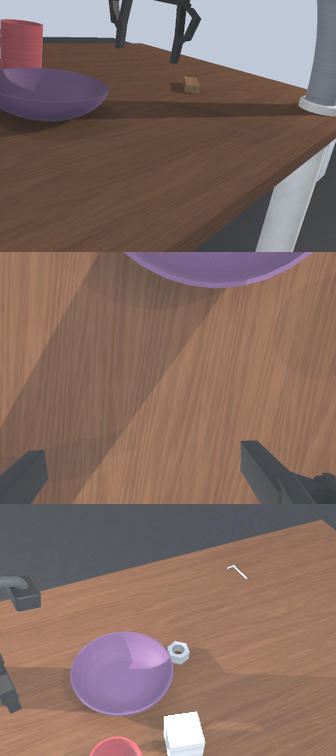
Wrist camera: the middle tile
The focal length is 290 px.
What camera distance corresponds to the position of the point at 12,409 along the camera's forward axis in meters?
0.230

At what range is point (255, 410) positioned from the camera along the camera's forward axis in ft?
0.805

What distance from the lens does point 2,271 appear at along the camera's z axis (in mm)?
212

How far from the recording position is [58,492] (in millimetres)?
246

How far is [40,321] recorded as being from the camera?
8.68 inches

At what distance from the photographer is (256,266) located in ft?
0.644
